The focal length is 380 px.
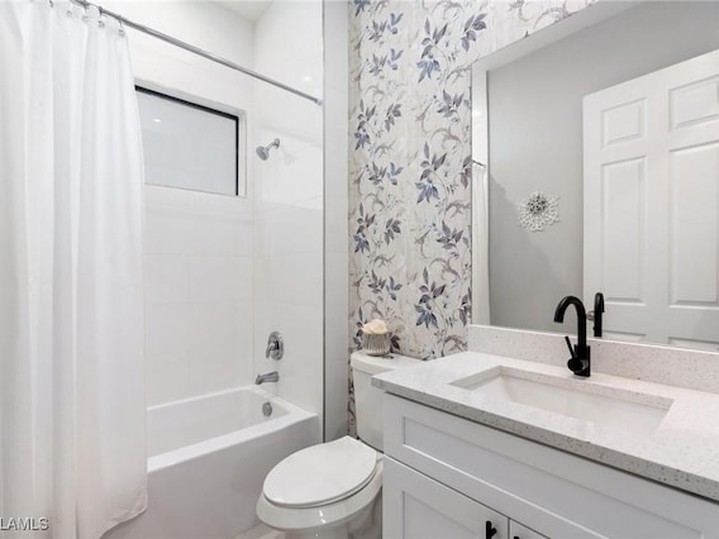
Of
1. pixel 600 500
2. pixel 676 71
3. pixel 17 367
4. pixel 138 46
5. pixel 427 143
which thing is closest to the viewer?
pixel 600 500

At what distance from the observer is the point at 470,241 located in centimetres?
135

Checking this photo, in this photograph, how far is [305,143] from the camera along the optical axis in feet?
6.28

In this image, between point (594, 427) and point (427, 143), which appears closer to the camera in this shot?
point (594, 427)

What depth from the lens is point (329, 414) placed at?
179cm

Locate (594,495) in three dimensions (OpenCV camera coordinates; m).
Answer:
(0.40, 0.38, 0.63)

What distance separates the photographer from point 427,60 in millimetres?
1503

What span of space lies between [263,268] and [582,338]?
1.72 metres

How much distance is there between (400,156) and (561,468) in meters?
1.28

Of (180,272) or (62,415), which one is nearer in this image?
(62,415)

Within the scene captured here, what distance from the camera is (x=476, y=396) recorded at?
841 mm

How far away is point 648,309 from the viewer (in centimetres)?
97

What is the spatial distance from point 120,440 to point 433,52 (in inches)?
71.6

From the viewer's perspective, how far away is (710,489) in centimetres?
51

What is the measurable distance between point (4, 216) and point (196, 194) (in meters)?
1.07

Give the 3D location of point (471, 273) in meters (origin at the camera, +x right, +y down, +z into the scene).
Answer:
(0.41, 0.02, 1.35)

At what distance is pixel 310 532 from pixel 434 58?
1.70m

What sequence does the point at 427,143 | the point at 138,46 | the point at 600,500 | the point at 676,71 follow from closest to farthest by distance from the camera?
1. the point at 600,500
2. the point at 676,71
3. the point at 427,143
4. the point at 138,46

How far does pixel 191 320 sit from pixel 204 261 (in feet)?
1.12

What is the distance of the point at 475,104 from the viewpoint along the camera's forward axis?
1.33 metres

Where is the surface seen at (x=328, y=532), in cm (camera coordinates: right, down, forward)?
(-10, 84, 121)

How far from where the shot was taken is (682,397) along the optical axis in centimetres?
83
